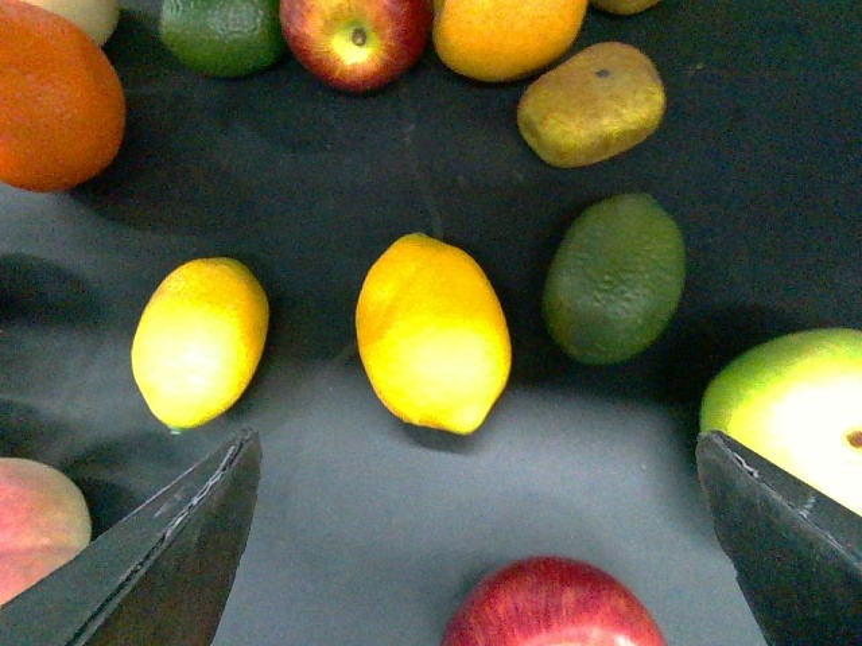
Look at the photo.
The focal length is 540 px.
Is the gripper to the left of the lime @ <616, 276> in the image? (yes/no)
Yes
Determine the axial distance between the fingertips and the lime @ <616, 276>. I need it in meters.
0.121 meters
